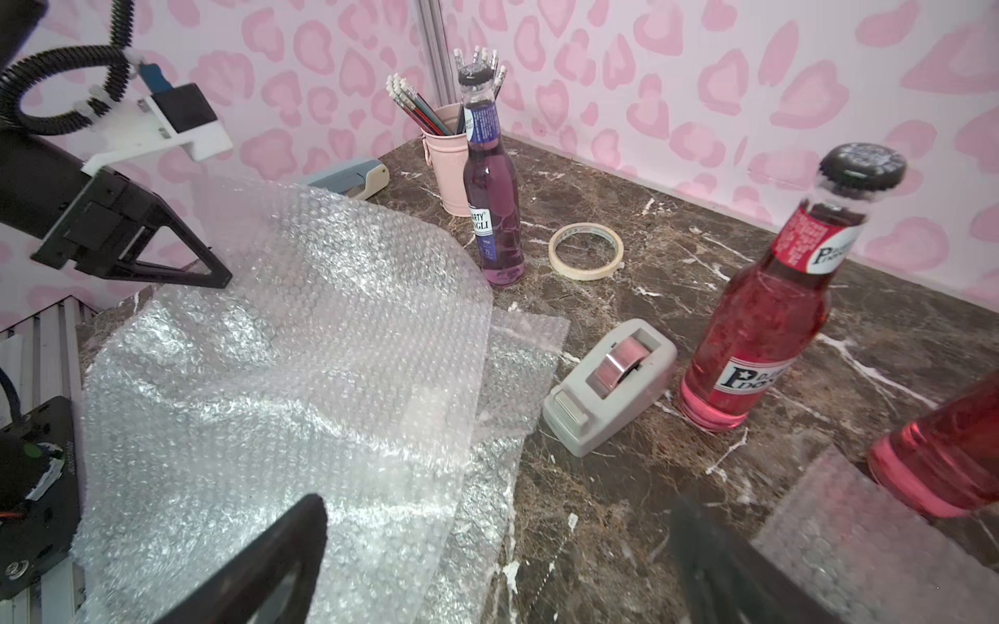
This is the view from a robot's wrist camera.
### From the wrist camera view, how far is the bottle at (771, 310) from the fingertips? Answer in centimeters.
19.5 centimeters, roughly.

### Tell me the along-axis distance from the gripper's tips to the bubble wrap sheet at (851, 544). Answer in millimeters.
Looks like 85 millimeters.

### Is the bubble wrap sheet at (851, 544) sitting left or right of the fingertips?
Right for the bubble wrap sheet at (851, 544).

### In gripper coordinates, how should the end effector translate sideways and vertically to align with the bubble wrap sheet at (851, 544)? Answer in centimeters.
Shift 23.8 centimeters right and 14.7 centimeters down.

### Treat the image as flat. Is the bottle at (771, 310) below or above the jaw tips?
The bottle at (771, 310) appears above the jaw tips in the image.

